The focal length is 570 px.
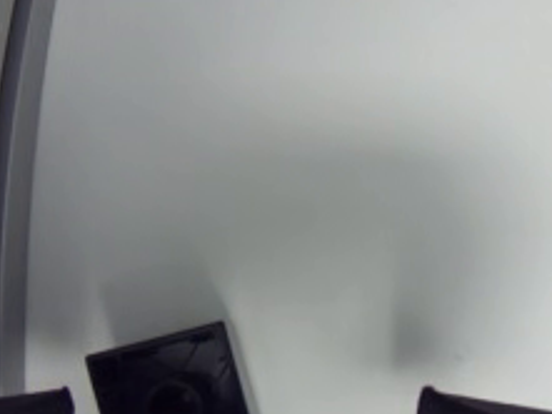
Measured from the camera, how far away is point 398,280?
0.138 m

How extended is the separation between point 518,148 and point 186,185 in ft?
0.292

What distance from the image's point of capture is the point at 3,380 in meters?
0.124

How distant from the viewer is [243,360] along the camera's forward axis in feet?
0.443

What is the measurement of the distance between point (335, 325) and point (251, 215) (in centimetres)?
3.4

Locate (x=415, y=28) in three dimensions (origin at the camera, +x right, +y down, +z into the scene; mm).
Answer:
(39, -50, 151)

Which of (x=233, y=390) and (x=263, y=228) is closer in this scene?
(x=233, y=390)

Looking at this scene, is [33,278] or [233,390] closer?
[233,390]

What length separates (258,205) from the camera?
14.2cm

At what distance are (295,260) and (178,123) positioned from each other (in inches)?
1.86

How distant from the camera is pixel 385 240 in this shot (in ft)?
0.459

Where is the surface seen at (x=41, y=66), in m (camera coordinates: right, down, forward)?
(-0.066, -0.041, 0.149)

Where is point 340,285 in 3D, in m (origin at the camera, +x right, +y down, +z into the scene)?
(0.016, 0.019, 0.138)

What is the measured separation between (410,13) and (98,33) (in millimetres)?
89

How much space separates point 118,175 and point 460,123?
91mm

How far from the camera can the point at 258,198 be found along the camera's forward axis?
0.468ft

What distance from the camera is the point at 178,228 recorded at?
0.466 ft

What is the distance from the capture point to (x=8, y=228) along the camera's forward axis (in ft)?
0.437

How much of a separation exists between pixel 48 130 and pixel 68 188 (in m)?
0.018

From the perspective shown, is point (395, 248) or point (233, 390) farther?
point (395, 248)

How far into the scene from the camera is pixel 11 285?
0.432 feet
